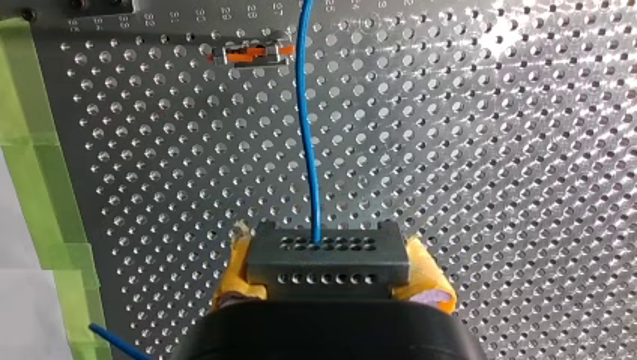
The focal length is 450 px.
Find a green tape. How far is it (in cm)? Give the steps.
Pixel: (33, 156)
Edges: (20, 200), (71, 186)
Apparent size = sqrt((71 - 20)**2 + (200 - 186)**2) = 53 px
Real size ~ 4.9 cm
Depth = focal length * real size / apparent size = 450 * 4.9 / 53 = 41.6 cm
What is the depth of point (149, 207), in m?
0.405
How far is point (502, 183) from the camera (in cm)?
39.5
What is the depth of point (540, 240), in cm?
41.4
